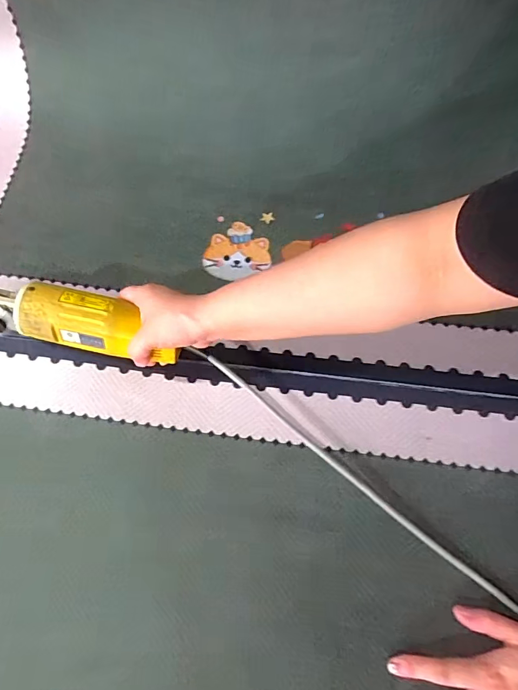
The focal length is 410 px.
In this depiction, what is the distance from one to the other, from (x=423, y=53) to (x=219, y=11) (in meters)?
0.25

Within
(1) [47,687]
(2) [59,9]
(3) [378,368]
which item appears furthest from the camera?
(2) [59,9]

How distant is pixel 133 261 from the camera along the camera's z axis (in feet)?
1.68

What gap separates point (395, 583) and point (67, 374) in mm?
389

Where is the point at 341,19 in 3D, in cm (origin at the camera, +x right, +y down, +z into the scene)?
(9.4, -38.4, 52.6)

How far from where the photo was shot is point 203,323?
0.38 meters

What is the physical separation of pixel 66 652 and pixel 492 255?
463 millimetres

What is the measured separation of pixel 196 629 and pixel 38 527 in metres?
0.18

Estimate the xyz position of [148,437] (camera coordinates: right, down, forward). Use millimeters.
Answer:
(-119, 100, 427)

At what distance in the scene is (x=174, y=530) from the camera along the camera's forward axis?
0.39 m

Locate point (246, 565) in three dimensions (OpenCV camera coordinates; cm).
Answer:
(-1.4, 21.1, 38.5)

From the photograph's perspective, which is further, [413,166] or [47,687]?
[413,166]

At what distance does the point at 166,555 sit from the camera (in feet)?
1.24

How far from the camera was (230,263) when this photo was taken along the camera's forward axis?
521mm

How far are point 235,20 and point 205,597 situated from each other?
65.2 centimetres

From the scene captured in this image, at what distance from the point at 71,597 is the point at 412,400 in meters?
0.39

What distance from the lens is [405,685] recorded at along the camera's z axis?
355 millimetres

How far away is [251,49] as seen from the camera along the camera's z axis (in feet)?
1.82

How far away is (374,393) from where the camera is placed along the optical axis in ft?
1.50

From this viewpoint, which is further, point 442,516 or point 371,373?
point 371,373

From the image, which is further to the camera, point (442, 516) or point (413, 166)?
point (413, 166)

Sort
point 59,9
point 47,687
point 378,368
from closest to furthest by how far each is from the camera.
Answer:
1. point 47,687
2. point 378,368
3. point 59,9

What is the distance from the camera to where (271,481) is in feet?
1.38
